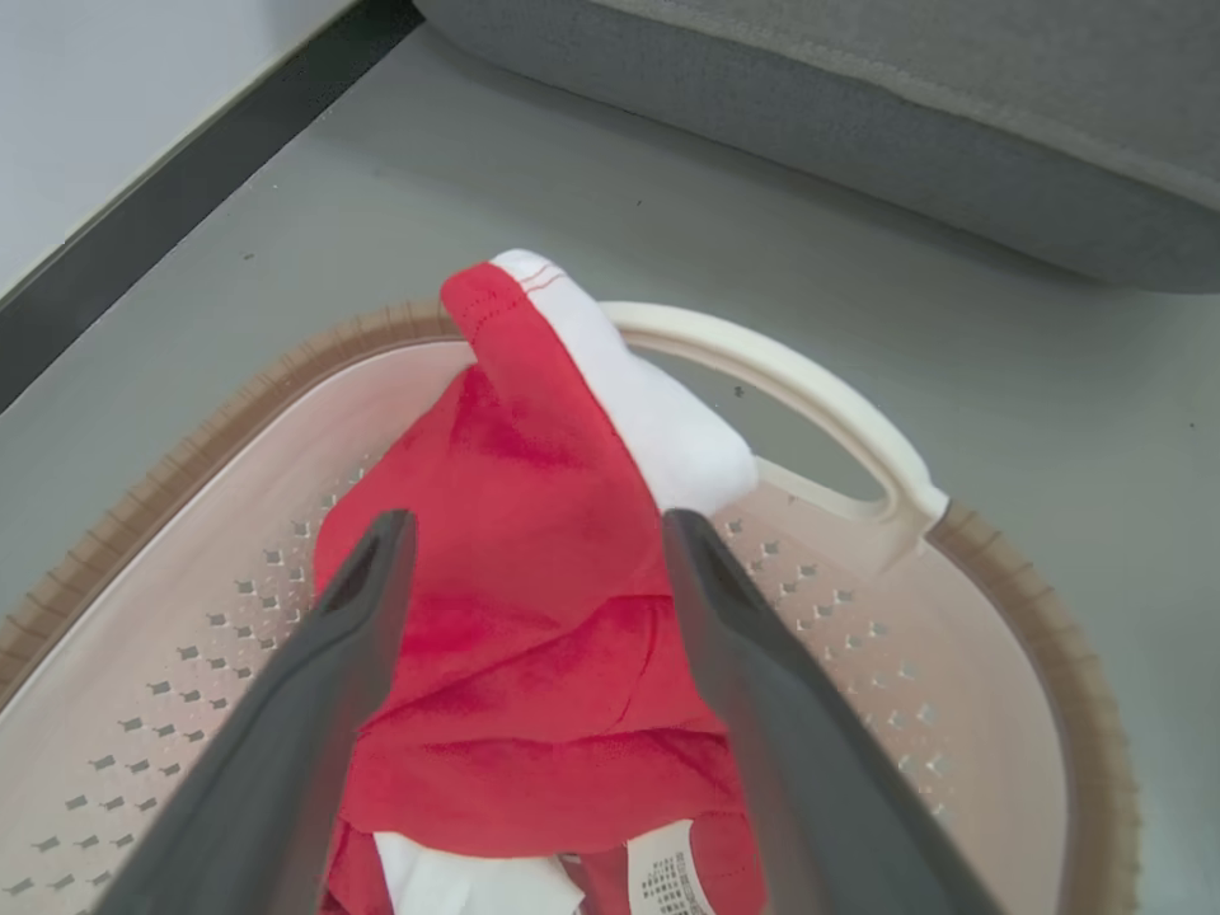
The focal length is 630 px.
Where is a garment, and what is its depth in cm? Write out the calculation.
Pixel: (544, 738)
Endpoints: (530, 254), (540, 855)
Span in the image = √((540 - 530)² + (855 - 254)²) = 601 px
True span ≈ 16.3 cm
Depth = focal length × true span / span in the image = 630 × 16.3 / 601 = 17.1 cm
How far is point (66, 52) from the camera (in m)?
0.297
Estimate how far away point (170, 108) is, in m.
0.358
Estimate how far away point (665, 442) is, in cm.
13.4
